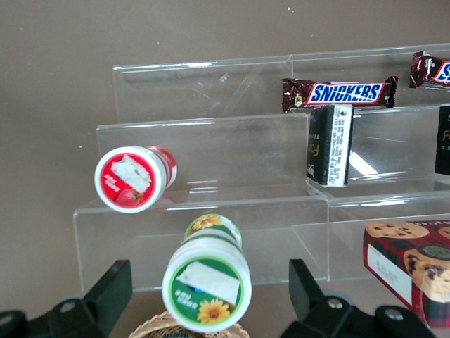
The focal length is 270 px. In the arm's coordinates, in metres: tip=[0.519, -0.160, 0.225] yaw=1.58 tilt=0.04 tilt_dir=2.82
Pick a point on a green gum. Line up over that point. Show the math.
Green gum: at (207, 283)
Going straight down, the gripper lands at: (211, 258)
Error right in the image ≈ -0.003 m
Error up in the image ≈ -0.015 m
Image right, in the arm's axes = (cos(yaw), sin(yaw)) = (cos(1.58), sin(1.58)) = (-0.009, 1.000)
Image up, in the arm's axes = (-sin(yaw), cos(yaw)) = (-1.000, -0.009)
Move = error right × image right + error up × image up = -0.003 × (-0.009, 1.000) + (-0.015) × (-1.000, -0.009) = (0.015, -0.003) m
New position = tip + move = (0.519, -0.160) + (0.015, -0.003) = (0.534, -0.163) m
Length of the move = √(0.015² + (-0.003)²) = 0.015 m
Lined up before moving (within 0.02 m)? 0.015 < 0.02, so yes
